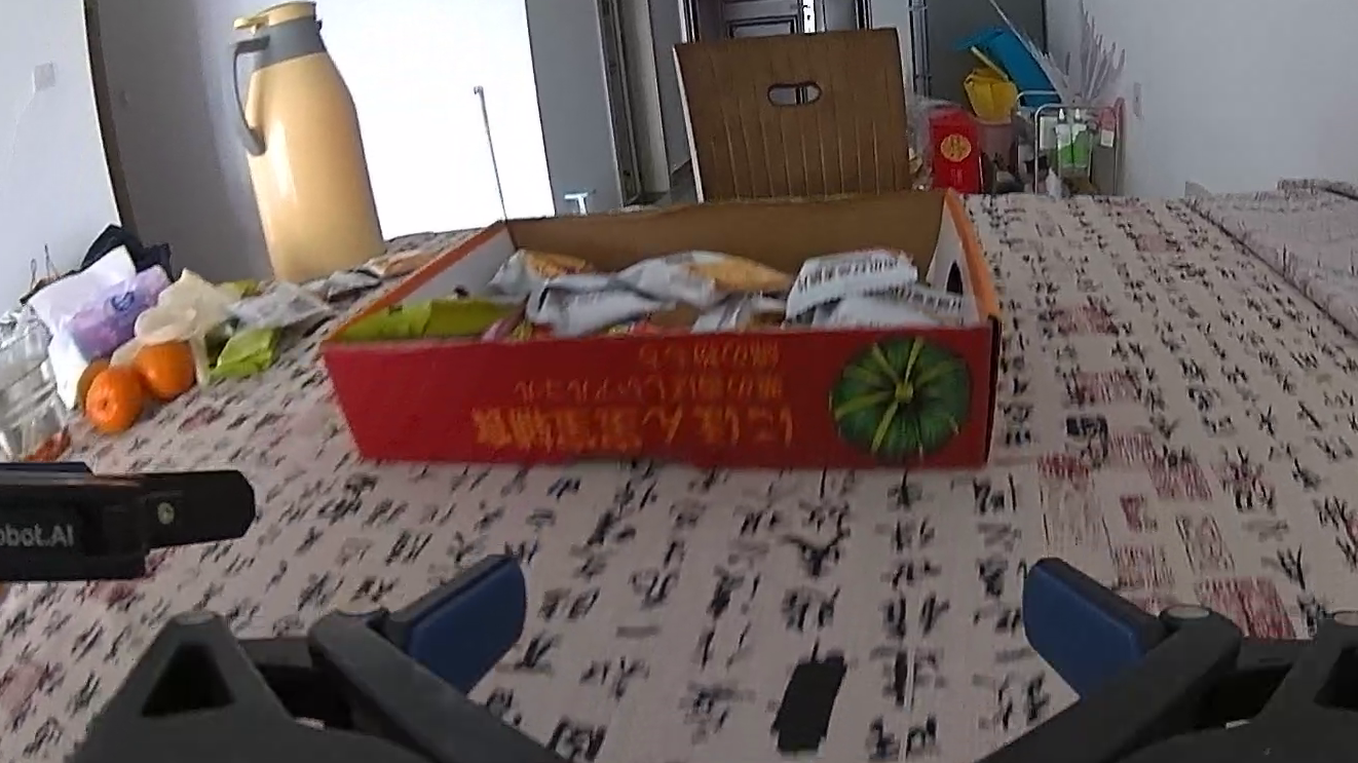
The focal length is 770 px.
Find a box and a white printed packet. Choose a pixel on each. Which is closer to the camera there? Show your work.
Box: at (783, 394), depth ≈ 31.5 cm
White printed packet: at (828, 278), depth ≈ 34.8 cm
Comparison: 31.5 < 34.8
Closer: box
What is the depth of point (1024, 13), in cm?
272.9
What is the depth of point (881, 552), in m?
0.28
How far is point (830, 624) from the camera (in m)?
0.25
